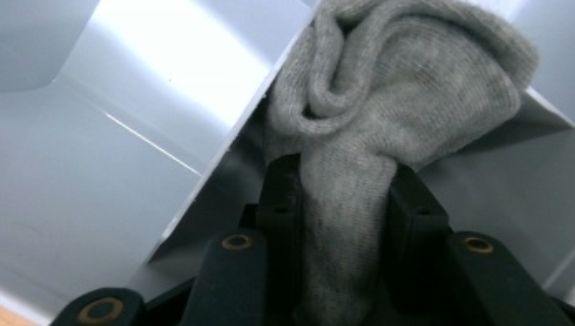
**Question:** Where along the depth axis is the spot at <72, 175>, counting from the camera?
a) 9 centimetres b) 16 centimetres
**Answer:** a)

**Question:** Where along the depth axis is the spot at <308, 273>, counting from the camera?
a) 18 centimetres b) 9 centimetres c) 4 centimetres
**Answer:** b)

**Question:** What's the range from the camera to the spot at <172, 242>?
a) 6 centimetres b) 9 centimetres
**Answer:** b)

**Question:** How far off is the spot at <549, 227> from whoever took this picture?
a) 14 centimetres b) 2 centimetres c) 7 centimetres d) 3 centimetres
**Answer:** c)

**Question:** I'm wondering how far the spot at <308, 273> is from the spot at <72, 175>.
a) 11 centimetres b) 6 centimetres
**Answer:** b)

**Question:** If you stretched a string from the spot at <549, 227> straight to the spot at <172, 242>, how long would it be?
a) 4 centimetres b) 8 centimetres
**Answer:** b)

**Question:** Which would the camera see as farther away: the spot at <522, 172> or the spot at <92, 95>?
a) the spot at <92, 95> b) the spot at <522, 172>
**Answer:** a)

